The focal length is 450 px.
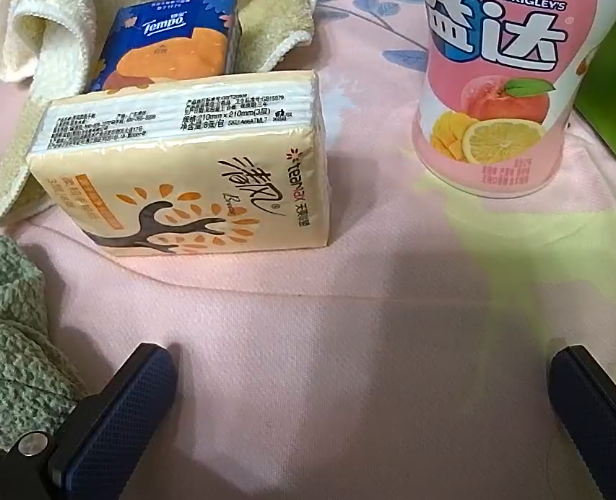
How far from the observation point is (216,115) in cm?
9.2

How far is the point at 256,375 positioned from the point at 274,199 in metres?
0.044

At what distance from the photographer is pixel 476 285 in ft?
0.389

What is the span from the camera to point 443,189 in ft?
0.458

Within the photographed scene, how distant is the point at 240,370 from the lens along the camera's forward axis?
0.364 ft

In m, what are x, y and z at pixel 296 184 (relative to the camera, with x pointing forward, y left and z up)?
(0.100, 0.003, 0.015)

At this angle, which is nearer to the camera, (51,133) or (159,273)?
(51,133)

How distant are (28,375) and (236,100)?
0.272ft

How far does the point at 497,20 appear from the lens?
88 mm

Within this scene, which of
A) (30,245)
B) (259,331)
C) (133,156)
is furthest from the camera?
(30,245)

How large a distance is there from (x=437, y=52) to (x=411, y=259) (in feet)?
0.201

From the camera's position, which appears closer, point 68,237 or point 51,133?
point 51,133

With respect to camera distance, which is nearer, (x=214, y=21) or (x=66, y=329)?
(x=66, y=329)

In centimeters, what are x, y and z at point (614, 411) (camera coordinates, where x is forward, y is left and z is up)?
(6.9, -5.9, -3.4)

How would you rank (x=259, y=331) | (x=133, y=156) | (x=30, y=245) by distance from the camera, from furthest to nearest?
1. (x=30, y=245)
2. (x=259, y=331)
3. (x=133, y=156)

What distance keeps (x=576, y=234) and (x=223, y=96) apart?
113mm

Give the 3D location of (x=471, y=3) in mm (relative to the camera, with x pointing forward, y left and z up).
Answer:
(89, -37, 59)

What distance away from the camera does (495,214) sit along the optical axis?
0.432 feet

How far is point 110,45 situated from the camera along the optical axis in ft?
0.464

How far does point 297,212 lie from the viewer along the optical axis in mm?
111

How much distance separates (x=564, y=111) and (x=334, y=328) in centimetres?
9.3

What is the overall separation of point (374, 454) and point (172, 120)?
89 mm

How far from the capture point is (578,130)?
14.9cm
